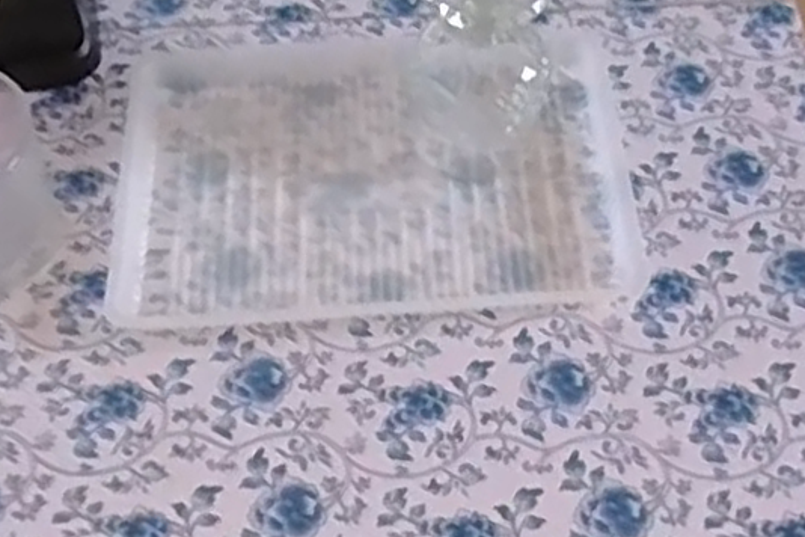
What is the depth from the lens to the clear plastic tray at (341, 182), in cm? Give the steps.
Edges: (112, 212), (632, 185)
Real size parallel to the image plane ≈ 25.9 cm
Apparent size = √((632 - 112)² + (212 - 185)²) = 521 px
Focal length ≈ 990 px
Depth = focal length × real size / apparent size = 990 × 25.9 / 521 = 49.2 cm
